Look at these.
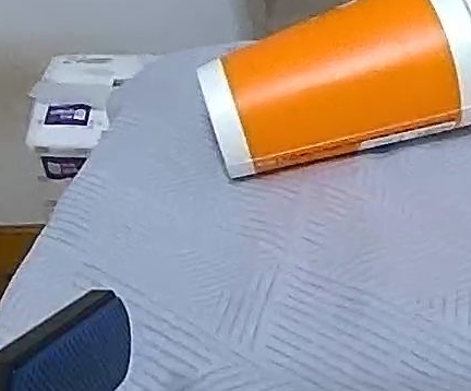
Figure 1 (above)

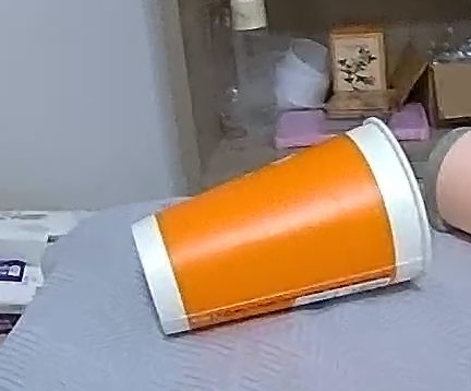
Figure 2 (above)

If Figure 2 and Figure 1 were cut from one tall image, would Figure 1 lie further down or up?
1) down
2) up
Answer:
1
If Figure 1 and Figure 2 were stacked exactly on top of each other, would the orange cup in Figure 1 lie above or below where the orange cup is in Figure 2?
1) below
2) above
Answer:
2
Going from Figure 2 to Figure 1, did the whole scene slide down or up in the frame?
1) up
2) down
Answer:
1
